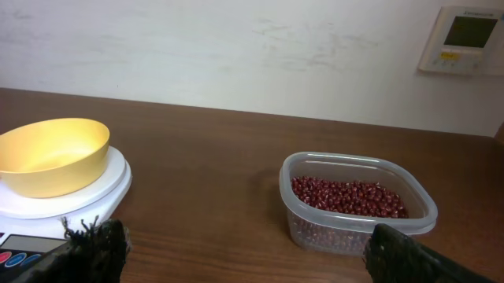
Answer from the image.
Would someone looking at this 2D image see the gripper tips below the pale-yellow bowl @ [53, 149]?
yes
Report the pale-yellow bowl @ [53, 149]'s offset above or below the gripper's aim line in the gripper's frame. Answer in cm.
down by 7.9
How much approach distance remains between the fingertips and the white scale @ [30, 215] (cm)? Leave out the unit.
13.4
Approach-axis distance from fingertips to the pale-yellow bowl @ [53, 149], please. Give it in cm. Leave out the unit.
22.7
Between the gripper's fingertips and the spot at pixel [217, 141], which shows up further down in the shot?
the gripper's fingertips
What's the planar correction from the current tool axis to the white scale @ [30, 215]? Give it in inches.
left by 9.0, down by 4.3
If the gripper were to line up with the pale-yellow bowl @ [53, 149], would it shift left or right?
left
